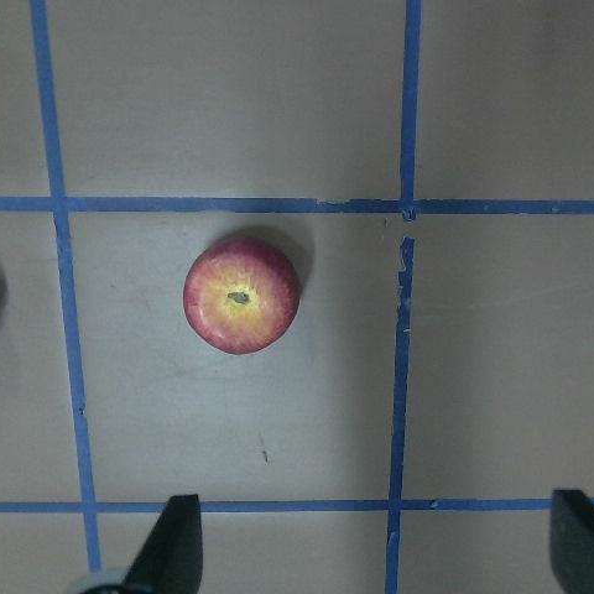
Next target the red apple located at (243, 284): what gripper-frame move gets the fingertips there? A rough figure will do.
Left by 7 cm; up by 4 cm; forward by 20 cm.
